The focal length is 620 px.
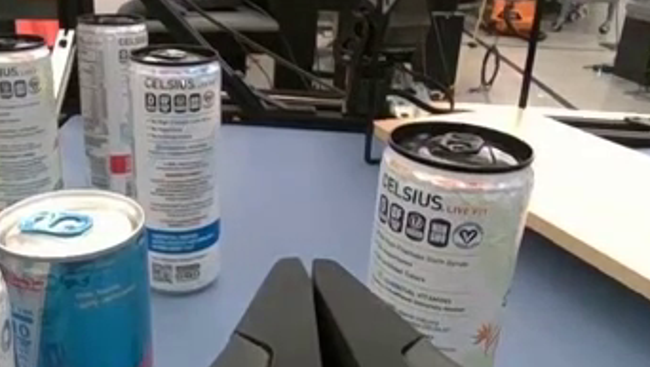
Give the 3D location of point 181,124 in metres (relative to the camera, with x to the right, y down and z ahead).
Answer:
(-0.086, -0.035, 0.363)

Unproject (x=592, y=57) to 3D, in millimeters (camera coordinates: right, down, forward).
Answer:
(1927, -918, 4747)

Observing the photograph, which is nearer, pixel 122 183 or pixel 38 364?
pixel 38 364

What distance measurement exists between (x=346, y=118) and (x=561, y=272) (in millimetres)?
404

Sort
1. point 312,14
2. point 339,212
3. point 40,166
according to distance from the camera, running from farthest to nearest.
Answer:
point 312,14 > point 339,212 > point 40,166

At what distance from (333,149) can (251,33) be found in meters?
0.639

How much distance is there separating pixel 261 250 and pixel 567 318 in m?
0.230

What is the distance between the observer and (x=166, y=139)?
0.364 m

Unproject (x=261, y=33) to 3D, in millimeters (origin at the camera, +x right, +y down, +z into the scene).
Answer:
(-140, -323, 1324)

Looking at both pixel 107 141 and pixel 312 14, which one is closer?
pixel 107 141

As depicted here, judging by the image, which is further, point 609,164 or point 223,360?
point 609,164

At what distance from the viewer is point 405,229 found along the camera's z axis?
0.249 meters

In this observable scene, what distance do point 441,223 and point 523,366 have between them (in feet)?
0.568

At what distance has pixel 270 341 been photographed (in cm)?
7.3

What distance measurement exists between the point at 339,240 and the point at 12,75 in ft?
0.972

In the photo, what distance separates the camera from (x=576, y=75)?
4.365 meters

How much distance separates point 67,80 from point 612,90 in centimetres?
397.6

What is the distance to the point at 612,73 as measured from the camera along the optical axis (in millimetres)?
4472

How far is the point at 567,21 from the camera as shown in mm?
4796

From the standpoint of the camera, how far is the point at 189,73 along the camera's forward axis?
0.353m

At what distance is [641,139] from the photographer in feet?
2.708

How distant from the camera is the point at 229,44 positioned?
127.7 centimetres

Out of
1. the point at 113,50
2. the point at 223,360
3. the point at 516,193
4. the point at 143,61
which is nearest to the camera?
the point at 223,360
